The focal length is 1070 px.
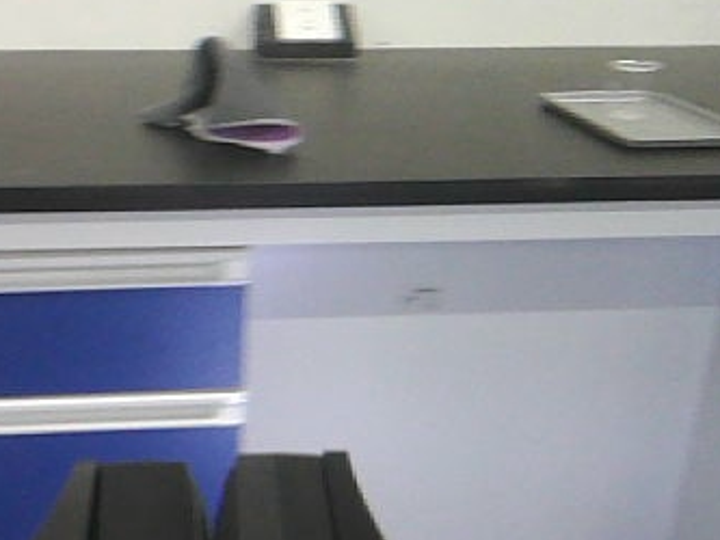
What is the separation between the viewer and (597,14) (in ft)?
5.673

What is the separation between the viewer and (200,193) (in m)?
0.924

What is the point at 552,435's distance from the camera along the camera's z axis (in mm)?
1544

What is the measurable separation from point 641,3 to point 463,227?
2.930 ft

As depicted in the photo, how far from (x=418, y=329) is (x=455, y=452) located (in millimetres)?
200

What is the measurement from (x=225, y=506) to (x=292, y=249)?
125.9 cm

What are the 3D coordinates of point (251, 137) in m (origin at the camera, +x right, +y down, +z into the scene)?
(-0.105, -0.131, 1.039)

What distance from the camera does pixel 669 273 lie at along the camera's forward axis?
4.892 ft

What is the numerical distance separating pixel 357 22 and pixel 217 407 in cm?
82.4

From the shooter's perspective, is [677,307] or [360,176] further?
[677,307]

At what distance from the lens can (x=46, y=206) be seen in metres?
0.898

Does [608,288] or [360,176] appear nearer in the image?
[360,176]

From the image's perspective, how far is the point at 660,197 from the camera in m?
1.022

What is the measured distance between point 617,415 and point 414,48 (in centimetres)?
62.3

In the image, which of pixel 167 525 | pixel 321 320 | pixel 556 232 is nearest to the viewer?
pixel 167 525

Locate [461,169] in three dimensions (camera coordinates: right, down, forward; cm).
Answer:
(9.3, -9.3, 100.9)

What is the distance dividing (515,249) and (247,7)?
0.553 meters

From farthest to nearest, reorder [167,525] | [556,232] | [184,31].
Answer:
[184,31], [556,232], [167,525]

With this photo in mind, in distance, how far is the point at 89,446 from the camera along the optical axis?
98.8 cm

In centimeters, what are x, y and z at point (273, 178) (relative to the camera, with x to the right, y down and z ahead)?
(-7.7, -8.3, 95.6)

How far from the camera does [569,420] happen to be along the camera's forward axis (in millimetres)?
1541

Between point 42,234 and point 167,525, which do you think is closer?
point 167,525

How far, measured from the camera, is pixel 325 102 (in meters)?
1.275
